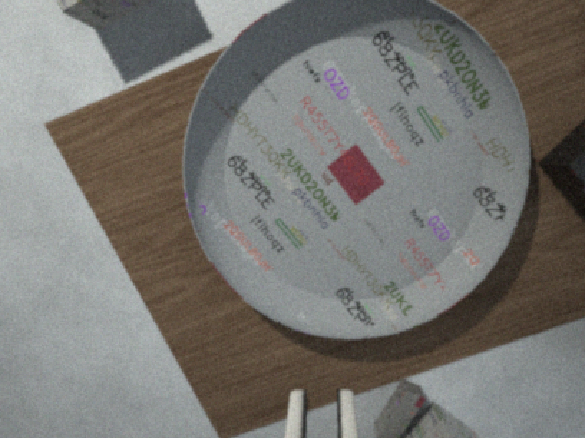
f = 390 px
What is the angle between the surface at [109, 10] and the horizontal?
90°
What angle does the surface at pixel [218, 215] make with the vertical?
54°
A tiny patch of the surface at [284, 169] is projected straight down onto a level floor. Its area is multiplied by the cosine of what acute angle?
0°
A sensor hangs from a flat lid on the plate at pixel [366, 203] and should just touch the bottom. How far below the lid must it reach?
27 mm
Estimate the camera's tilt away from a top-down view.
11°
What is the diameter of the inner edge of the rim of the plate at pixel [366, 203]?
273 mm
